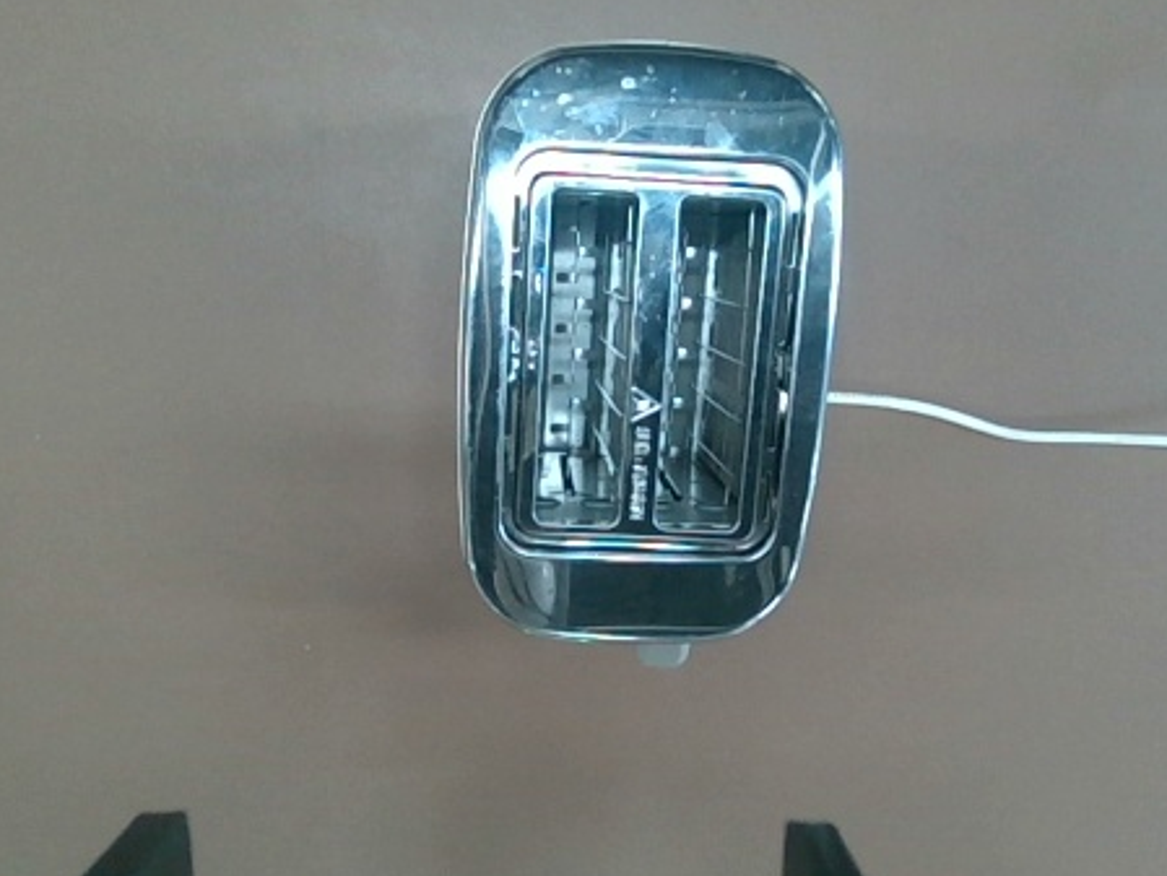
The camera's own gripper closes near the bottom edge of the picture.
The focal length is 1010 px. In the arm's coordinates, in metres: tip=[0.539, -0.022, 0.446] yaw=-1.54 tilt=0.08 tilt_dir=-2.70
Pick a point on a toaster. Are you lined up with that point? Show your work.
Toaster: at (656, 347)
Spot straight below the gripper: (509, 495)
Error right in the image ≈ 0.063 m
Error up in the image ≈ 0.061 m
Image right, in the arm's axes = (cos(yaw), sin(yaw)) = (cos(-1.54), sin(-1.54)) = (0.031, -1.000)
Image up, in the arm's axes = (-sin(yaw), cos(yaw)) = (1.000, 0.031)
Move = error right × image right + error up × image up = 0.063 × (0.031, -1.000) + 0.061 × (1.000, 0.031) = (0.063, -0.061) m
Goal = tip + move = (0.539, -0.022) + (0.063, -0.061) = (0.602, -0.083) m
Length of the move = √(0.063² + (-0.061)²) = 0.088 m
Lined up (within 0.02 m)? 0.088 ≥ 0.02, so no
